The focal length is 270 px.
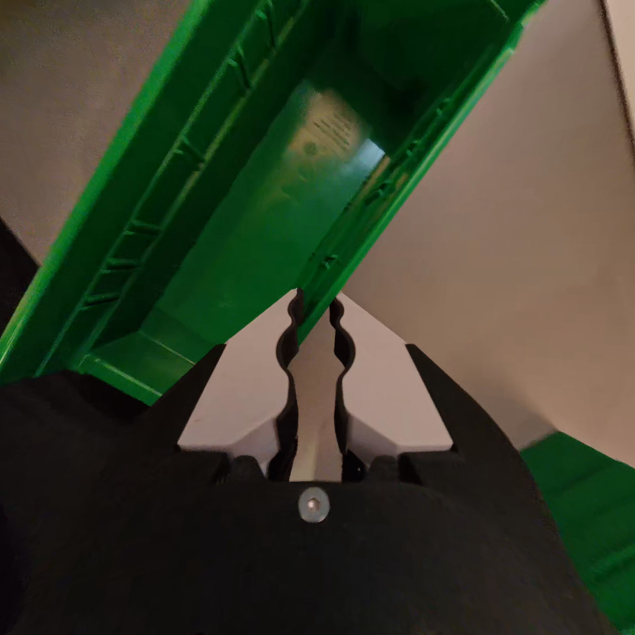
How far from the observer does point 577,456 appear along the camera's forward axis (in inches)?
9.38

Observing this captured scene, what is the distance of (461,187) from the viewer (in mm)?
217

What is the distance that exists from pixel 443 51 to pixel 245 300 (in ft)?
0.638

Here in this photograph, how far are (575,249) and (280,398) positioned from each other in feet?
0.970

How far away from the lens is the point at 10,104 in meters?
0.182

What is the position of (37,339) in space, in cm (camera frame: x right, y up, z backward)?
(-13.5, -1.1, -12.9)

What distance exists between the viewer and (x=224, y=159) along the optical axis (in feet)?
0.540

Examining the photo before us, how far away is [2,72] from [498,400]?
1.514 ft

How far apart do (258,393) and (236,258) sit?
0.504ft

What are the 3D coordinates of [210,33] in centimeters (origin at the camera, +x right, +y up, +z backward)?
(-4.2, 11.2, -10.6)

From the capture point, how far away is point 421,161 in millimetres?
118

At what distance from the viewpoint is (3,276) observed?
214mm

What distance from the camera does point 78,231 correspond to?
0.366ft

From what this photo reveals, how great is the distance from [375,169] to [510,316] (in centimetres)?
17.6

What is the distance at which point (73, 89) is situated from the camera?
183mm

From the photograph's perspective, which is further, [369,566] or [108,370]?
[108,370]

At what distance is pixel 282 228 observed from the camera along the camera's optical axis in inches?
8.03

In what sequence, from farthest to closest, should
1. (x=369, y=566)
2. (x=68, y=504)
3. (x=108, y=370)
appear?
(x=68, y=504)
(x=108, y=370)
(x=369, y=566)

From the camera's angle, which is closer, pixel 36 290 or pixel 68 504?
pixel 36 290

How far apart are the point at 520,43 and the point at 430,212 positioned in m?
0.131

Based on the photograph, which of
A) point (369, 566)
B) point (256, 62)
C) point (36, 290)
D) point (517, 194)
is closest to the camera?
point (369, 566)

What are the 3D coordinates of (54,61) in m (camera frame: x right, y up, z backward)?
(-0.174, 0.170, -0.179)

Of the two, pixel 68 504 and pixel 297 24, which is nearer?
pixel 297 24
